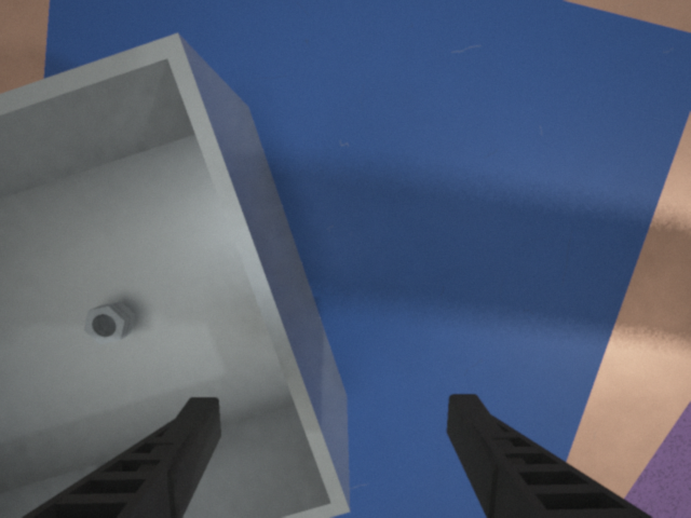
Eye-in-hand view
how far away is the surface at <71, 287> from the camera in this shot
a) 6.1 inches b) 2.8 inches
a
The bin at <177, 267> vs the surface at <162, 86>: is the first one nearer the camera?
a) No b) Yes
a
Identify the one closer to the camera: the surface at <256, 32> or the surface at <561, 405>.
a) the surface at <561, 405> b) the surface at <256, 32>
b
